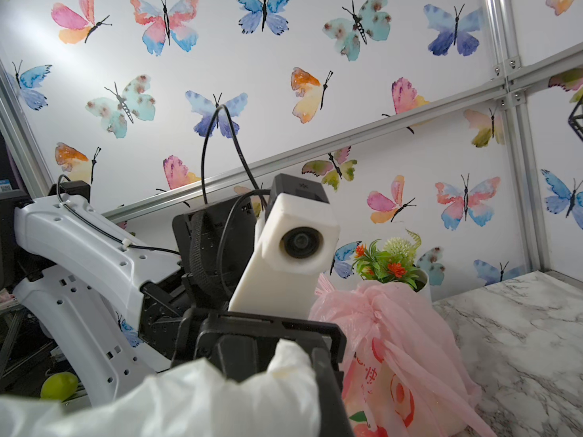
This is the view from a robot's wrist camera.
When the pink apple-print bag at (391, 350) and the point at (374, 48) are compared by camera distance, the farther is the point at (374, 48).
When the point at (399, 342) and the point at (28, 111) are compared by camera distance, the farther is the point at (28, 111).
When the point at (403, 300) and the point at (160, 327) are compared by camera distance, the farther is the point at (403, 300).
